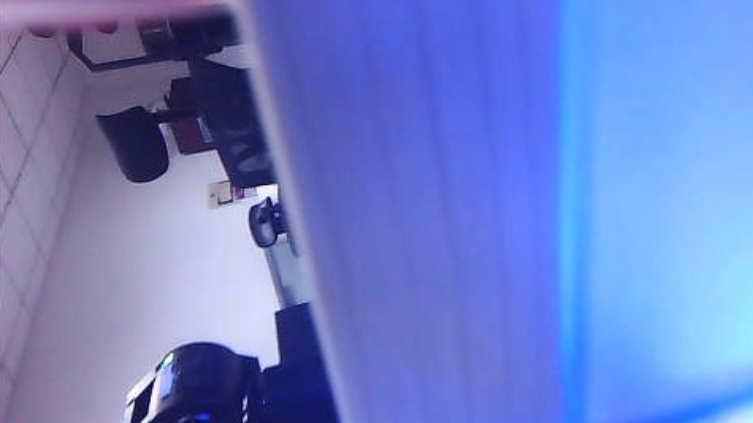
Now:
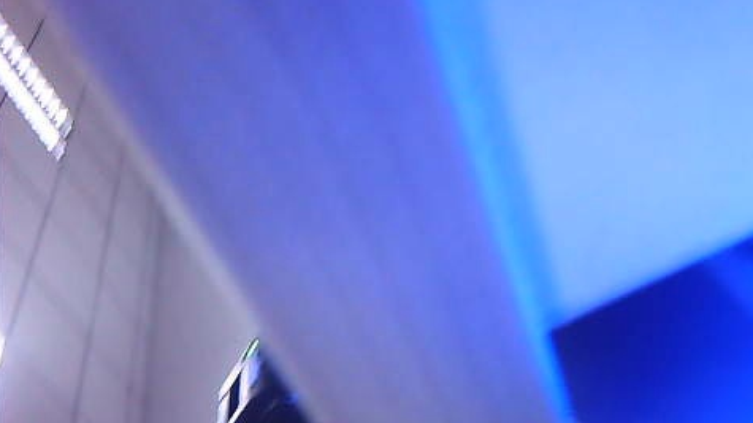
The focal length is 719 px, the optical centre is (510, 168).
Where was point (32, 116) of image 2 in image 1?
out of view
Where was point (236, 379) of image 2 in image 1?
[148, 387]
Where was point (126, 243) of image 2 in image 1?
[26, 214]
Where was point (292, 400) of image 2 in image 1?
[205, 416]
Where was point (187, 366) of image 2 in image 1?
[67, 355]
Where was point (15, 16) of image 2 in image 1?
out of view
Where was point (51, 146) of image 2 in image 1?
out of view
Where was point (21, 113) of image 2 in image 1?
out of view
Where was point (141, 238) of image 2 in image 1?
[44, 212]
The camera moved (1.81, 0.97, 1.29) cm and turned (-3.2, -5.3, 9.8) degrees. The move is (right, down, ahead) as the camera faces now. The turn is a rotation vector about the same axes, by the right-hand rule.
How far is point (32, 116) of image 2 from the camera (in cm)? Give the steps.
In image 1: out of view, so can't triangulate
Depth ≈ 470.4 cm
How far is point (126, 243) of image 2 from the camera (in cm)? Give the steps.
In image 1: (26, 214)
Lens distortion: small
Corrected for the turn = (26, 214) rotated by (3.2, 5.3, -9.8) degrees = (129, 244)
Shift in x = 129 - 126 = 3 px, too small to triangulate
Depth ≈ 522.4 cm
